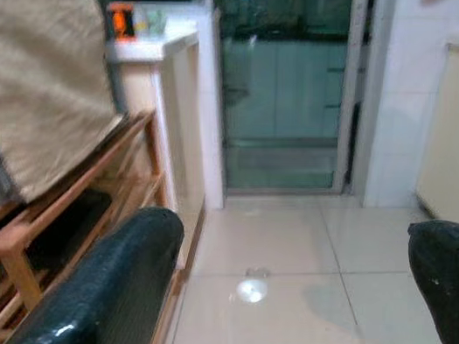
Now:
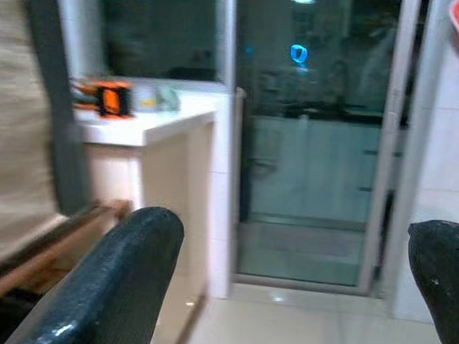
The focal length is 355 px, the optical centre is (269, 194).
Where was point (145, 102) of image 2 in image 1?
[139, 25]
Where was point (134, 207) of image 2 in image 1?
[159, 117]
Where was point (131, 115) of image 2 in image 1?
[135, 36]
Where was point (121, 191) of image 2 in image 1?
[146, 103]
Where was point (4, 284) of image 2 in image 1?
[100, 169]
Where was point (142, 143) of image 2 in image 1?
[162, 57]
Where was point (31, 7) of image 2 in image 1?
out of view
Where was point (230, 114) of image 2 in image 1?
[211, 34]
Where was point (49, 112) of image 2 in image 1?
[102, 26]
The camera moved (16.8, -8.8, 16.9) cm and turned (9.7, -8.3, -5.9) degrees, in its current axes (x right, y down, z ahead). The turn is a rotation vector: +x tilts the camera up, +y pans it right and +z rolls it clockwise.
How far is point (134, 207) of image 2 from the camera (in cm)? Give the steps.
Same point in image 1: (159, 117)
Lens distortion: small
With the camera's turn undone = (159, 117) rotated by (-9.7, 8.3, 5.9) degrees = (220, 172)
Parallax in x = 220 - 134 = 86 px
Pixels from centre = 220 - 269 = -49 px
Depth = (focal length * move right - pixels from centre * move ahead) / parallax = (355 * 16.8 - (-49) * 16.9) / 86 = (5964 - (-828.1)) / 86 = 6792.1 / 86 = 79.0 cm
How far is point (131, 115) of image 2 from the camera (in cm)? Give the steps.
Same point in image 1: (135, 36)
Lens distortion: small
With the camera's turn undone = (135, 36) rotated by (-9.7, 8.3, 5.9) degrees = (209, 99)
Parallax in x = 209 - 131 = 78 px
Pixels from centre = 209 - 269 = -60 px
Depth = (focal length * move right - pixels from centre * move ahead) / parallax = (355 * 16.8 - (-60) * 16.9) / 78 = (5964 - (-1014)) / 78 = 6978 / 78 = 89.5 cm
